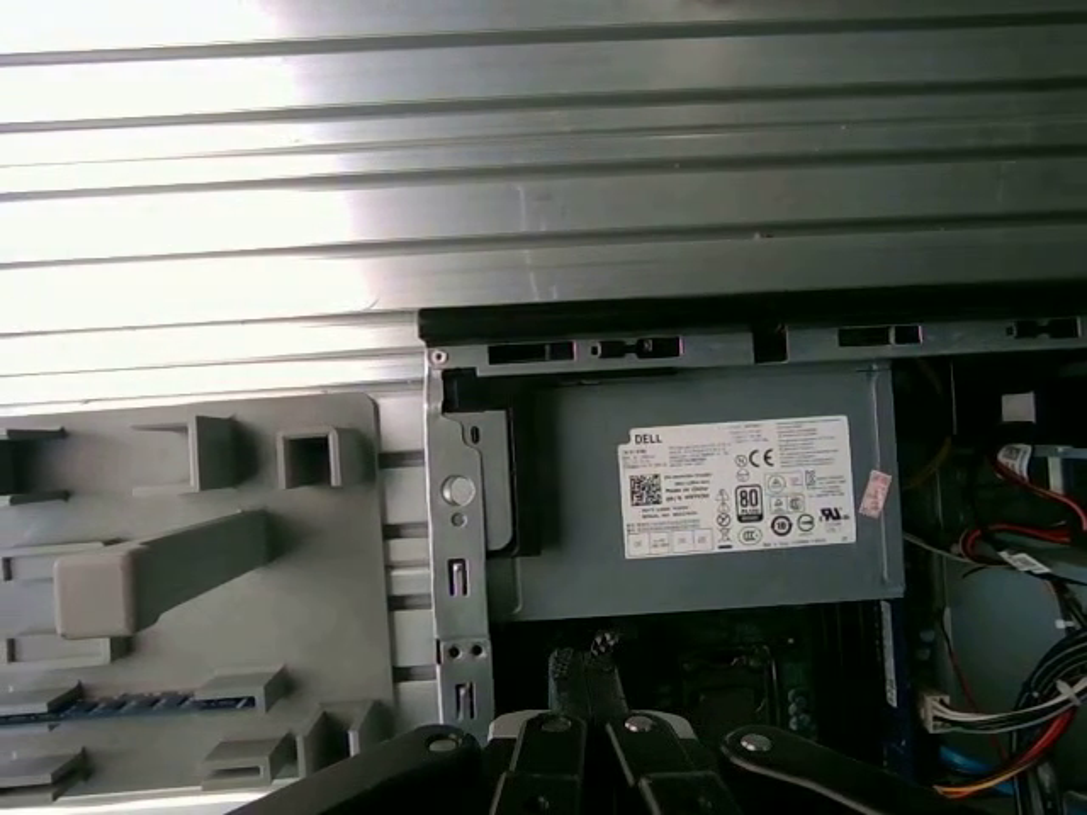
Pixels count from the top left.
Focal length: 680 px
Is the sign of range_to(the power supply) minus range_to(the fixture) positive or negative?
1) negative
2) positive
1
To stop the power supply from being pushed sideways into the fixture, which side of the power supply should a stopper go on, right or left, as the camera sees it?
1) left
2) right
1
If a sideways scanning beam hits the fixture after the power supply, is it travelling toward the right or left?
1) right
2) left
2
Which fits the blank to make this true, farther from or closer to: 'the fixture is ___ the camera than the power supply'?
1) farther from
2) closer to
1
